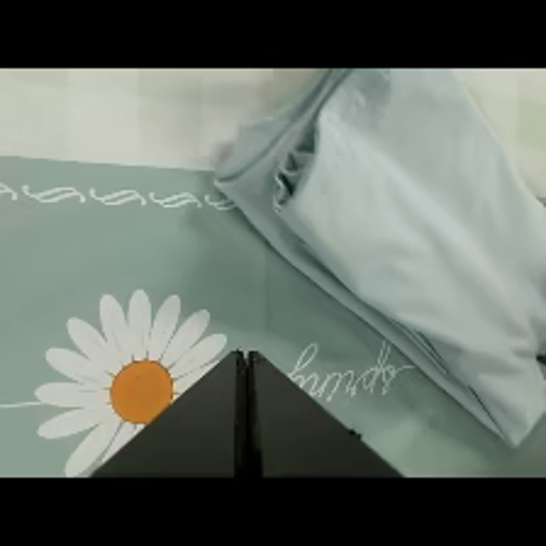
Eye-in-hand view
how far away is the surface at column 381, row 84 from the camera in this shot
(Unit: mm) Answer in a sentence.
From where the picture was taken, the surface at column 381, row 84 is about 407 mm away.
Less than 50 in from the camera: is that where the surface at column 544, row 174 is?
Yes
